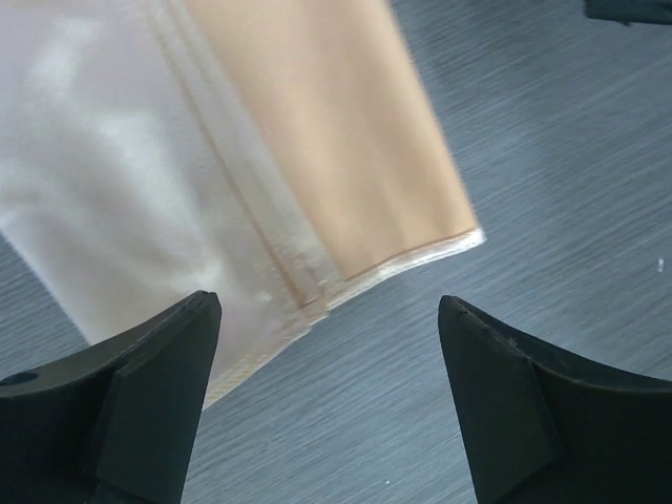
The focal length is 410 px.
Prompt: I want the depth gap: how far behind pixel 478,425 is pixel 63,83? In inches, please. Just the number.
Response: 1.4

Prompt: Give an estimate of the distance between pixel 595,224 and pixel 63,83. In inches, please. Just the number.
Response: 9.6

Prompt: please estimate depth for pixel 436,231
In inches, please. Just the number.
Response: 7.3

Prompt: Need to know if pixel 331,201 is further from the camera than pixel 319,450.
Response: no

